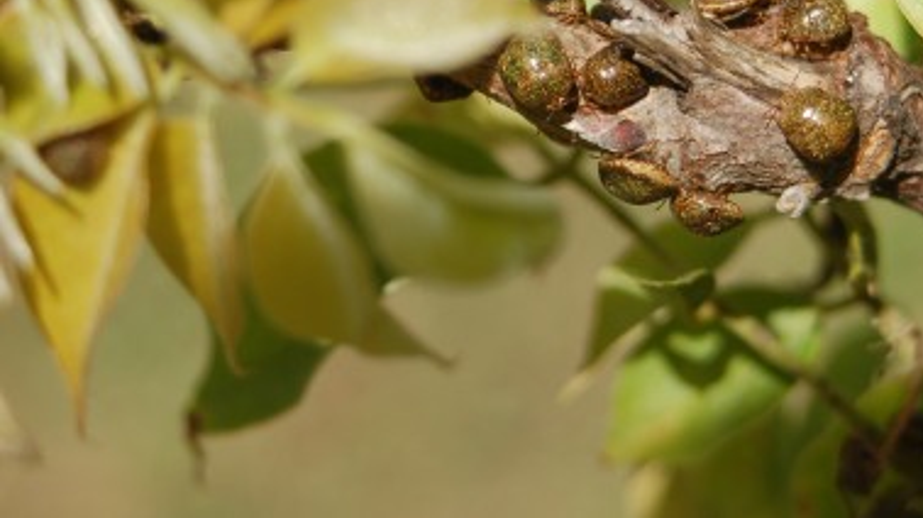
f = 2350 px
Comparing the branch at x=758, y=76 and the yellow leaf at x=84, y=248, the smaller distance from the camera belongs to the yellow leaf.
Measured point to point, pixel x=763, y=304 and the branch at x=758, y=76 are 0.051 m apart.
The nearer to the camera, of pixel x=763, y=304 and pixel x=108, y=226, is pixel x=108, y=226.
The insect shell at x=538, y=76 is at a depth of 0.173 m.
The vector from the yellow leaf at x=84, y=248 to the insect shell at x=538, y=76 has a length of 0.037 m.
